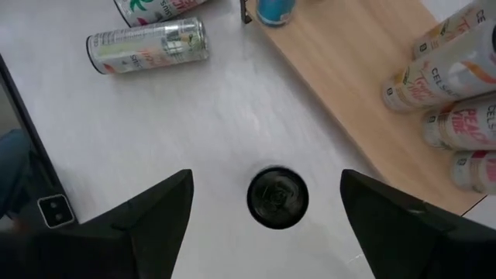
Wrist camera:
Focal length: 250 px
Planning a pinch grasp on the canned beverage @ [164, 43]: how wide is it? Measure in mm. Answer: The canned beverage @ [164, 43]: about 54 millimetres.
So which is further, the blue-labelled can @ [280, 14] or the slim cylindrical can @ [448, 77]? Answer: The blue-labelled can, by depth.
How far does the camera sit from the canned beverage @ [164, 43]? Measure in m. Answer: The depth is 0.337 metres.
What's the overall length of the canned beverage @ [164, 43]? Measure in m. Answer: About 0.162 metres, I think.
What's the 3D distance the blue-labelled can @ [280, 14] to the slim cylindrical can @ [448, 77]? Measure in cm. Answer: Straight line: 19.2 centimetres.
